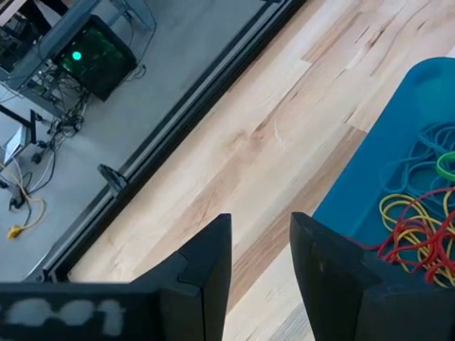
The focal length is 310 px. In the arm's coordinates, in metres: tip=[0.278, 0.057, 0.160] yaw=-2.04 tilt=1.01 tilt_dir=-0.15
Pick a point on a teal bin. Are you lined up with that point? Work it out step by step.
Teal bin: at (453, 89)
Going straight down, the gripper lands at: (349, 308)
Error right in the image ~ 0.117 m
Error up in the image ~ 0.143 m
Image right, in the arm's axes = (cos(yaw), sin(yaw)) = (cos(-2.04), sin(-2.04)) = (-0.452, -0.892)
Image up, in the arm's axes = (-sin(yaw), cos(yaw)) = (0.892, -0.452)
Move = error right * image right + error up * image up = 0.117 * (-0.452, -0.892) + 0.143 * (0.892, -0.452) = (0.075, -0.169) m
New position = tip + move = (0.278, 0.057) + (0.075, -0.169) = (0.353, -0.112) m
Length of the move = sqrt(0.075**2 + (-0.169)**2) = 0.185 m
Lined up (within 0.02 m)? 0.185 >= 0.02, so no
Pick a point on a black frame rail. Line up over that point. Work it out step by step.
Black frame rail: at (246, 45)
Going straight down, the gripper lands at: (349, 308)
Error right in the image ~ -0.069 m
Error up in the image ~ 0.357 m
Image right, in the arm's axes = (cos(yaw), sin(yaw)) = (cos(-2.04), sin(-2.04)) = (-0.452, -0.892)
Image up, in the arm's axes = (-sin(yaw), cos(yaw)) = (0.892, -0.452)
Move = error right * image right + error up * image up = -0.069 * (-0.452, -0.892) + 0.357 * (0.892, -0.452) = (0.350, -0.100) m
New position = tip + move = (0.278, 0.057) + (0.350, -0.100) = (0.628, -0.043) m
Length of the move = sqrt(0.350**2 + (-0.100)**2) = 0.364 m
Lined up before the move (within 0.02 m)? 0.364 >= 0.02, so no
